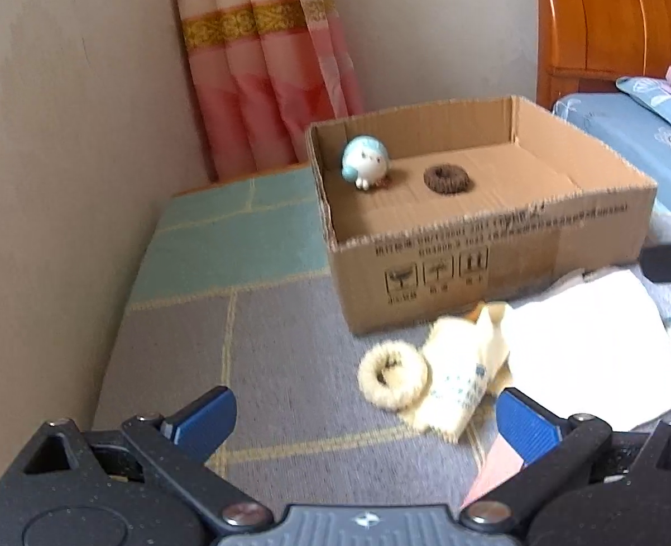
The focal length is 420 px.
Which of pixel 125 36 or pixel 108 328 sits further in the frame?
pixel 125 36

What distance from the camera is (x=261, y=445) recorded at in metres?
0.229

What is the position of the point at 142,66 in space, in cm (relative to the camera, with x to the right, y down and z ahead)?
(-27.6, -29.2, 49.0)

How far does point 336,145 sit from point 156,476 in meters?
0.415

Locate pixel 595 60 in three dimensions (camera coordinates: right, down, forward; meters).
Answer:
(0.737, -0.632, 0.919)

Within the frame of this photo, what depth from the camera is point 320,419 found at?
0.238 m

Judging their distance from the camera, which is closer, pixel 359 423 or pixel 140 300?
pixel 359 423

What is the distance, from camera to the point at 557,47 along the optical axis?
91.0 centimetres

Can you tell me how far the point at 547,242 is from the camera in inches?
10.02

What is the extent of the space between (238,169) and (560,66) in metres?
0.907

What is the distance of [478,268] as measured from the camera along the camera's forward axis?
0.259m

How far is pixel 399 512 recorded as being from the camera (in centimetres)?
6.0

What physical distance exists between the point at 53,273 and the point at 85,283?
44 mm

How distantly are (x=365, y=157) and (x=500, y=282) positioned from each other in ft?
0.611

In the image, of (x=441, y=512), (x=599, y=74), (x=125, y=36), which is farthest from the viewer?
(x=599, y=74)

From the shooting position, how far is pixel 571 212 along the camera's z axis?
0.792 feet

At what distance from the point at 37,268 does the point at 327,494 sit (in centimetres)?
25.3

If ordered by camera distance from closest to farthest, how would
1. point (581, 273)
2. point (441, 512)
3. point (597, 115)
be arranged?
point (441, 512) < point (581, 273) < point (597, 115)

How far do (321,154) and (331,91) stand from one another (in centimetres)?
41.1

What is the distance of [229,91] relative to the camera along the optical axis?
72.0 cm

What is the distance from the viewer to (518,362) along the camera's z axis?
0.730 ft

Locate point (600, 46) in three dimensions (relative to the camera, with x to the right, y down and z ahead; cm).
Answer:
(75.1, -67.6, 89.2)

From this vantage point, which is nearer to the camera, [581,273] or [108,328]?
[581,273]
